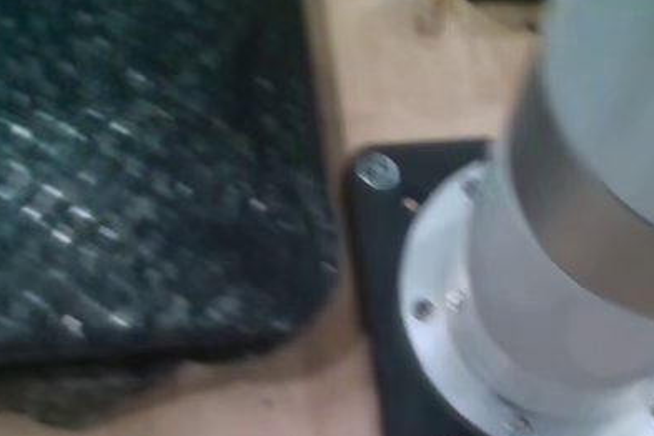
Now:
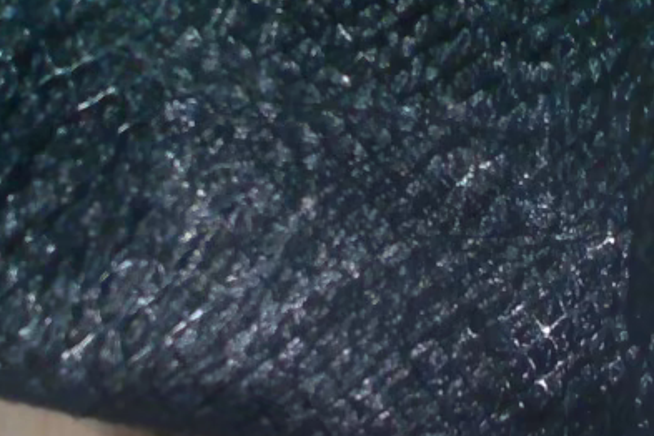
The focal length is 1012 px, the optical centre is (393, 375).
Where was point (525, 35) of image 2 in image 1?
out of view
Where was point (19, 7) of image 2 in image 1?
out of view
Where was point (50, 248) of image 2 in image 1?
out of view
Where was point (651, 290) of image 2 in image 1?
[270, 122]
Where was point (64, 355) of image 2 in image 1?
out of view
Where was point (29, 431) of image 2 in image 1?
out of view
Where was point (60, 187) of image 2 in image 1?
out of view
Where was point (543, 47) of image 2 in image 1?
out of view
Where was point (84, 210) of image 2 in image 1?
out of view
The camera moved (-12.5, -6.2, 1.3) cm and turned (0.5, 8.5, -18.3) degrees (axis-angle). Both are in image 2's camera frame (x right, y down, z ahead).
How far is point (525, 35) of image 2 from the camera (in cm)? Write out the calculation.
Same point in image 1: out of view, so can't triangulate
Depth by eye ≈ 28.3 cm
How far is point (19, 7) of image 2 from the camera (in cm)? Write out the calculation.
Same point in image 1: out of view, so can't triangulate
Depth by eye ≈ 22.9 cm
